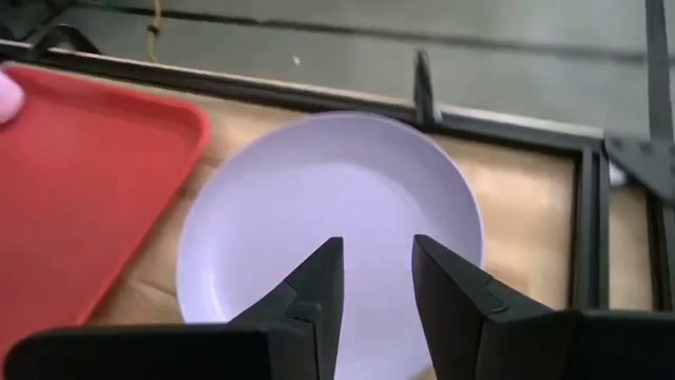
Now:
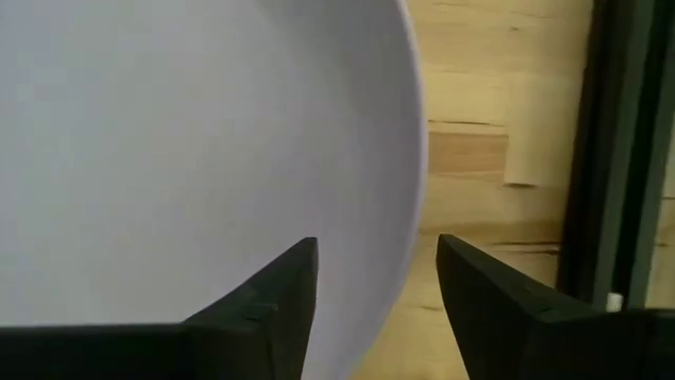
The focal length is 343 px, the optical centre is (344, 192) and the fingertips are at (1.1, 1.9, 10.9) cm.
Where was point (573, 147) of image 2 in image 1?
[564, 285]
